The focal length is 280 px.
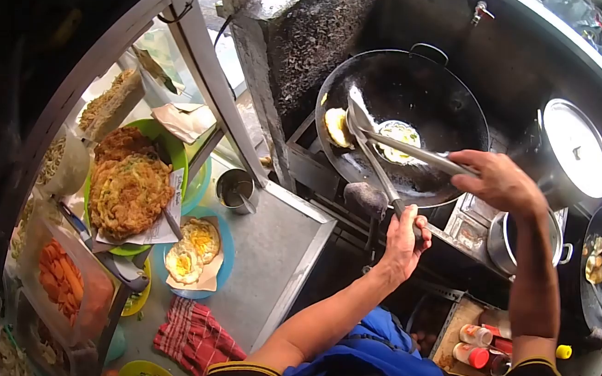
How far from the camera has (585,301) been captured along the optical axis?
522 mm

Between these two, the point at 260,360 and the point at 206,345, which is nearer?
the point at 260,360

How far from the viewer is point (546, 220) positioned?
9.47 inches

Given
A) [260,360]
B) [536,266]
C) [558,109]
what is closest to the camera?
[536,266]

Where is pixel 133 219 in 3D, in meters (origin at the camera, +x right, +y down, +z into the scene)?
(-0.246, 0.042, 0.356)

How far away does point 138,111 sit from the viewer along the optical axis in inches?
23.52

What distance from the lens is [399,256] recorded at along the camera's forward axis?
0.419 metres

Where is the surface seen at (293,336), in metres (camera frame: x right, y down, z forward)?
(-0.019, 0.217, 0.379)

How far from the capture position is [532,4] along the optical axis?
18.35 inches

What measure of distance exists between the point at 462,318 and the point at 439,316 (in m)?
0.197

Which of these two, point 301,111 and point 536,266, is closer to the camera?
point 536,266

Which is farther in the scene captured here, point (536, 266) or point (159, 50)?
point (159, 50)

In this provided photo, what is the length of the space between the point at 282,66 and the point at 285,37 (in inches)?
2.98

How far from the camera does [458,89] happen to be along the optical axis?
0.704 metres

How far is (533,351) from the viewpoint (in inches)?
8.23

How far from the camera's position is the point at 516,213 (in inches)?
10.29

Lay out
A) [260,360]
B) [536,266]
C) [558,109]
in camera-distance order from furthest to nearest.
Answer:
[558,109] → [260,360] → [536,266]

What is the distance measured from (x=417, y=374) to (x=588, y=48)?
94.0cm

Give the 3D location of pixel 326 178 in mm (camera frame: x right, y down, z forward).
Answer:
(71, -27, 806)

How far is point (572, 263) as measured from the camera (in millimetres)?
625

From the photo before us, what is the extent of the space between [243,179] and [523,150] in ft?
2.596

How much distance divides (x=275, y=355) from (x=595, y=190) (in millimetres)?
853

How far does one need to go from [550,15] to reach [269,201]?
0.960 m
